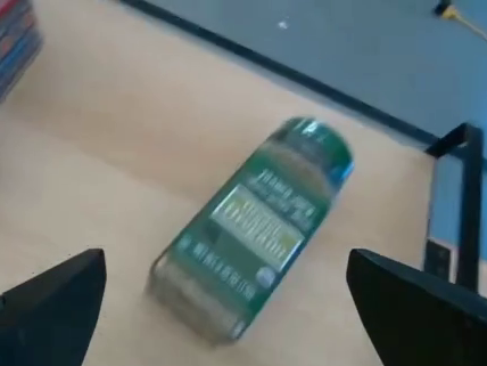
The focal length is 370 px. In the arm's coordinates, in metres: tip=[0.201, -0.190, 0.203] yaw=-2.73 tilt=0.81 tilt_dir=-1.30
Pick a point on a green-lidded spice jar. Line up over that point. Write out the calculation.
Green-lidded spice jar: pixel (219, 269)
Where the gripper would land: (213, 289)
Error right in the picture ≈ 0.002 m
Error up in the picture ≈ 0.007 m
Picture right, in the arm's axes = (cos(yaw), sin(yaw)) = (cos(-2.73), sin(-2.73)) = (-0.916, -0.400)
Picture up, in the arm's axes = (-sin(yaw), cos(yaw)) = (0.400, -0.916)
Move = error right × picture right + error up × picture up = 0.002 × (-0.916, -0.400) + 0.007 × (0.400, -0.916) = (0.001, -0.007) m
New position = tip + move = (0.201, -0.190) + (0.001, -0.007) = (0.202, -0.197) m
Length of the move = √(0.001² + (-0.007)²) = 0.007 m
Lined up before moving (within 0.02 m)? 0.007 < 0.02, so yes
